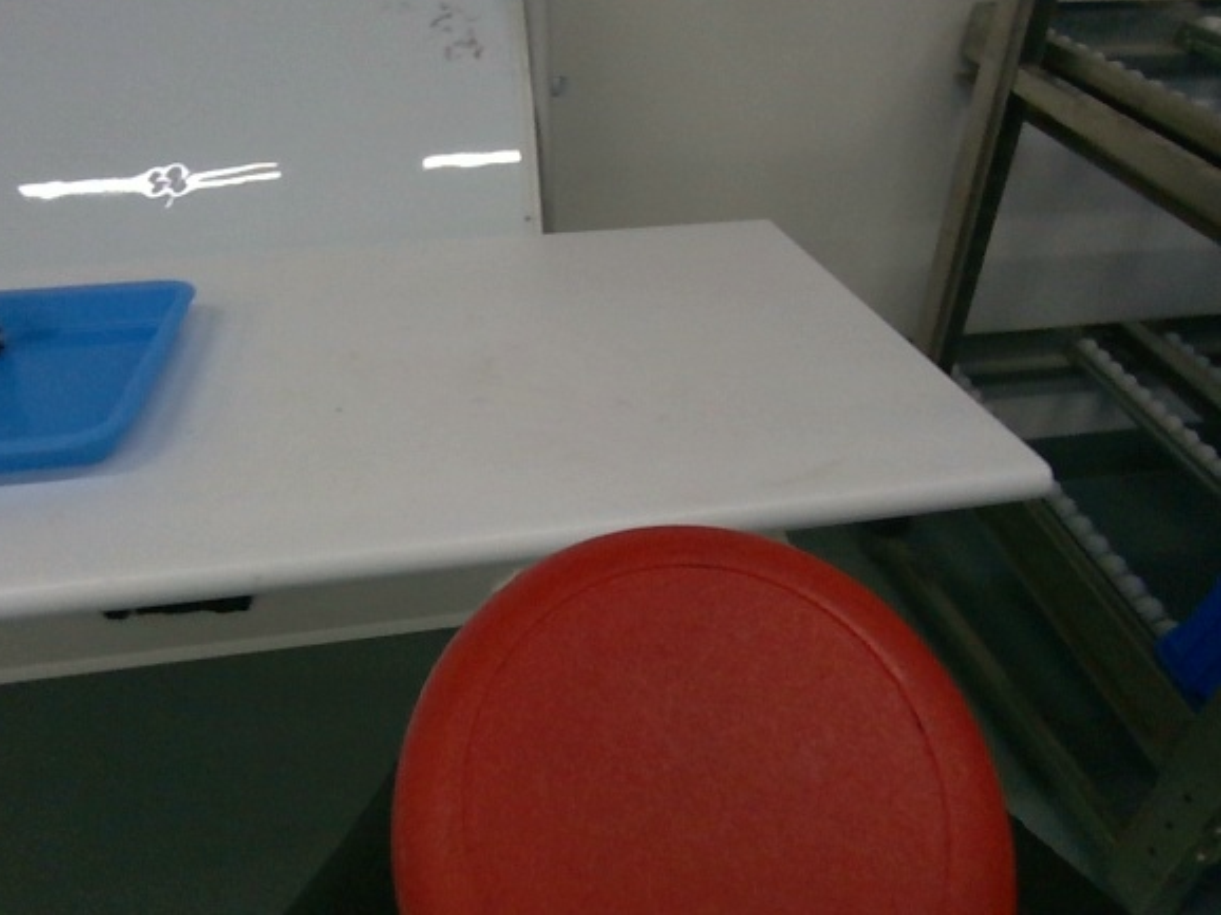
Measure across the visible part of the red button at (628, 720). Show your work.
Physical size ~ 4.7 cm
Edges: (410, 720), (974, 720)
Size in the image = 974 - 410 = 564 px
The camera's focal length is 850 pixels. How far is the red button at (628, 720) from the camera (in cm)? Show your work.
Depth = focal length * physical size / size in the image = 850 * 4.7 / 564 = 7.1 cm
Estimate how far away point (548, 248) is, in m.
0.869
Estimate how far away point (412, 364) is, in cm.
66.8
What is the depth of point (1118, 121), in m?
0.935
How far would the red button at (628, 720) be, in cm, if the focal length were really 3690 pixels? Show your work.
Depth = focal length * physical size / size in the image = 3690 * 4.7 / 564 = 30.8 cm
